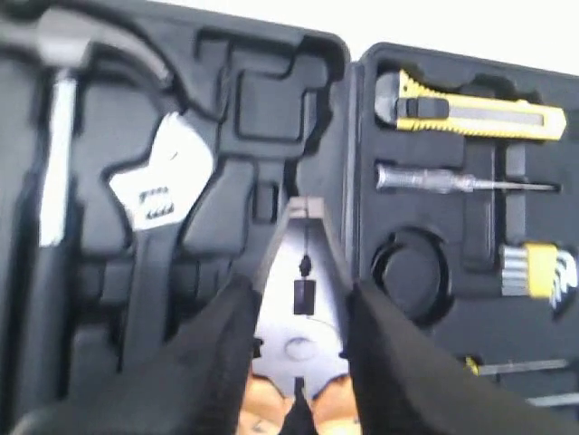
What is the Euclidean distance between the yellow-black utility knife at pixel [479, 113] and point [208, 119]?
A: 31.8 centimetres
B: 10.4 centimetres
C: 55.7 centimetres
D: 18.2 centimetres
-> D
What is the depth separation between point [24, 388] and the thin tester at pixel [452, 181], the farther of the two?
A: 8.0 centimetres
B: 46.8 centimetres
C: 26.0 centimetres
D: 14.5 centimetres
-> A
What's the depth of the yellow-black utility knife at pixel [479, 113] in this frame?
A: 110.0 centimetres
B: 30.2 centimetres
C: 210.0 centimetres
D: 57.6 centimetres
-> B
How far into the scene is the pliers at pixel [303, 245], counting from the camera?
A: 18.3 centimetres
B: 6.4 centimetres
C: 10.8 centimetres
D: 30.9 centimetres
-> C
